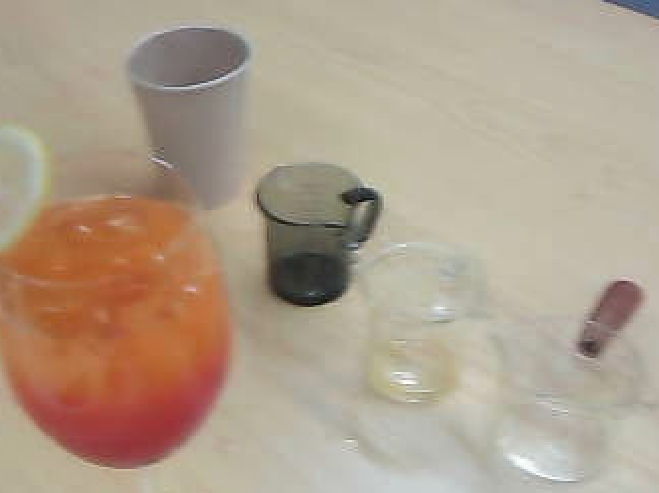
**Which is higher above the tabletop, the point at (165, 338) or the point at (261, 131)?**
the point at (165, 338)

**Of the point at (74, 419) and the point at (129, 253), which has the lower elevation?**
the point at (74, 419)

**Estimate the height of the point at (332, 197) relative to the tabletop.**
approximately 4.3 cm

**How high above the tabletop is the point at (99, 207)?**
approximately 18.4 cm

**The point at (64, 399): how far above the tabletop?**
approximately 16.3 cm

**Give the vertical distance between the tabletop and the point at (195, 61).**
approximately 7.5 cm

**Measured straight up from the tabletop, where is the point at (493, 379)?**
approximately 0.0 cm

